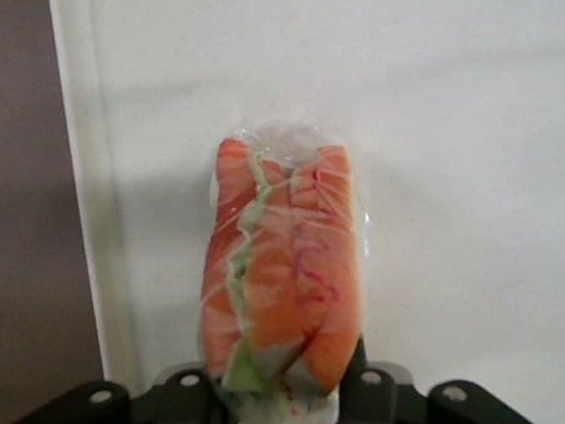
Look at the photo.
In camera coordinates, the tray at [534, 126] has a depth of 201 millimeters.
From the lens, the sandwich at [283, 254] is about 123 millimeters away.
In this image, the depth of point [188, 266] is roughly 225 millimeters.
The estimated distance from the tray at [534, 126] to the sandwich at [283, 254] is 143 millimeters.
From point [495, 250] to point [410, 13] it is 111 millimeters.
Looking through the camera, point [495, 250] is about 213 millimeters away.
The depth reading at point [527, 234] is 210 millimeters.
